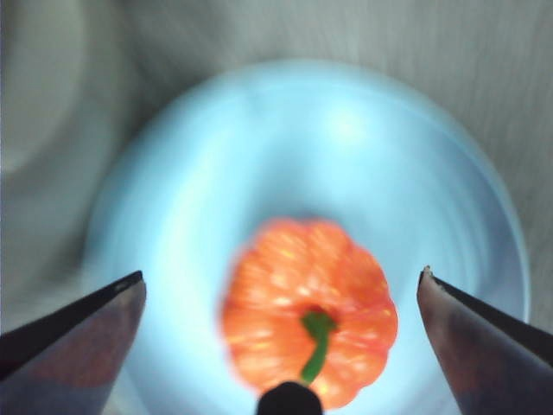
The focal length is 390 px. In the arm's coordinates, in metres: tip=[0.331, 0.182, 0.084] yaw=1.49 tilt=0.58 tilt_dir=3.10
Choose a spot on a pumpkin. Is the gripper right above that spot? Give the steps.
Pumpkin: at (303, 303)
Going straight down, the gripper lands at: (283, 282)
Error right in the image ~ 0.008 m
Error up in the image ~ -0.008 m
Image right, in the arm's axes = (cos(yaw), sin(yaw)) = (cos(1.49), sin(1.49)) = (0.081, 0.997)
Image up, in the arm's axes = (-sin(yaw), cos(yaw)) = (-0.997, 0.081)
Move = error right * image right + error up * image up = 0.008 * (0.081, 0.997) + (-0.008) * (-0.997, 0.081) = (0.009, 0.007) m
Target = tip + move = (0.331, 0.182) + (0.009, 0.007) = (0.340, 0.189) m
Distance to move = sqrt(0.009**2 + 0.007**2) = 0.011 m
Lined up (within 0.02 m)? 0.011 < 0.02, so yes
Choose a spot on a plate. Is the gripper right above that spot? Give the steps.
Plate: at (303, 148)
Going straight down, the gripper lands at: (283, 282)
Error right in the image ~ 0.009 m
Error up in the image ~ 0.073 m
Image right, in the arm's axes = (cos(yaw), sin(yaw)) = (cos(1.49), sin(1.49)) = (0.081, 0.997)
Image up, in the arm's axes = (-sin(yaw), cos(yaw)) = (-0.997, 0.081)
Move = error right * image right + error up * image up = 0.009 * (0.081, 0.997) + 0.073 * (-0.997, 0.081) = (-0.072, 0.015) m
Target = tip + move = (0.331, 0.182) + (-0.072, 0.015) = (0.259, 0.197) m
Distance to move = sqrt((-0.072)**2 + 0.015**2) = 0.074 m
Lined up (within 0.02 m)? 0.074 >= 0.02, so no
